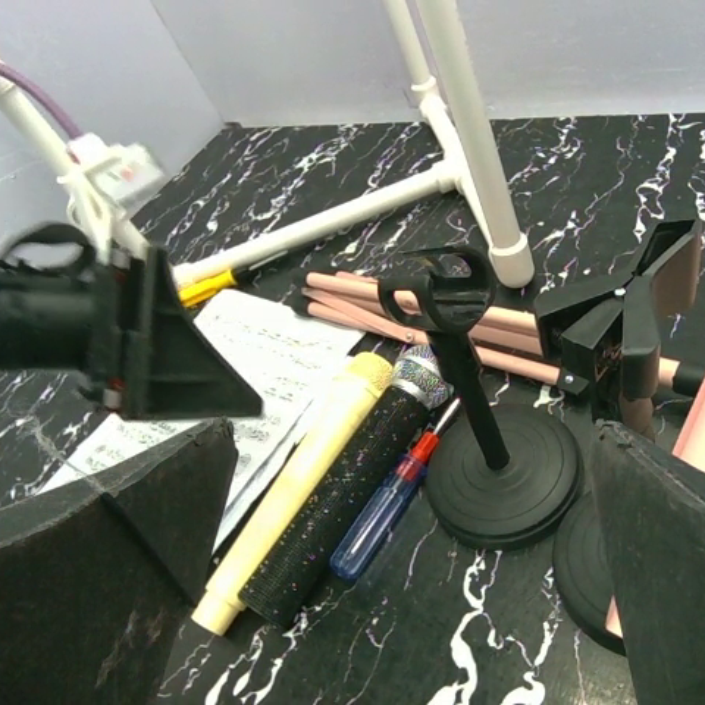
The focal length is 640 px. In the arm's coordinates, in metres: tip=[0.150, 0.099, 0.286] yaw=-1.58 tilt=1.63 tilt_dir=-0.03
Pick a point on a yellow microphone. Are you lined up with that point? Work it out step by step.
Yellow microphone: pixel (359, 385)
Going straight down, the gripper lands: below the image
Error right in the image ≈ -0.129 m
Error up in the image ≈ 0.243 m
Image right, in the arm's axes = (cos(yaw), sin(yaw)) = (cos(-1.58), sin(-1.58)) = (-0.009, -1.000)
Image up, in the arm's axes = (-sin(yaw), cos(yaw)) = (1.000, -0.009)
Move = error right × image right + error up × image up = -0.129 × (-0.009, -1.000) + 0.243 × (1.000, -0.009) = (0.244, 0.127) m
Target = tip + move = (0.150, 0.099) + (0.244, 0.127) = (0.394, 0.226) m
Distance to move = √(0.244² + 0.127²) = 0.275 m
Lined up (within 0.02 m)? 0.275 ≥ 0.02, so no
